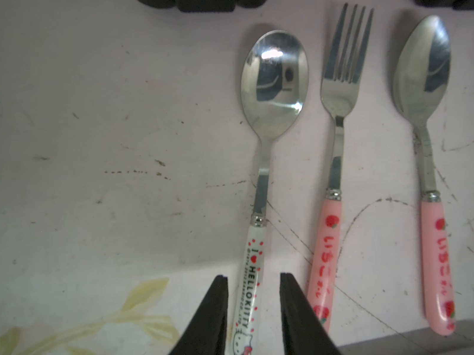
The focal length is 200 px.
Before approaching the pink-handled spoon at (427, 165), the arm must first move 10.5 centimetres to the right and 3.7 centimetres up.
In the left-right direction, the white-handled spoon at (259, 191) is displaced from the claw by 0.3 centimetres to the right.
Projected onto the approach axis, the distance from the fingertips to the pink-handled spoon at (427, 165) comes to 4.8 centimetres.
Ignoring sideways offset, the pink-handled fork is ahead of the fingertips along the tool axis by 4.8 centimetres.
The gripper is lined up with the pink-handled fork once it moves 4.8 centimetres to the right and 4.5 centimetres up.
